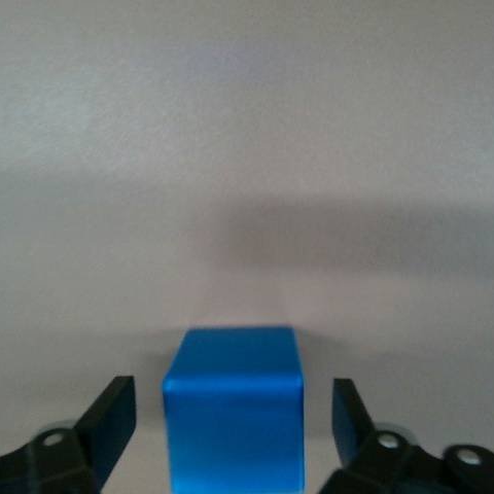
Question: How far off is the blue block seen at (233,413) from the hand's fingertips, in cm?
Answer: 2.3 cm

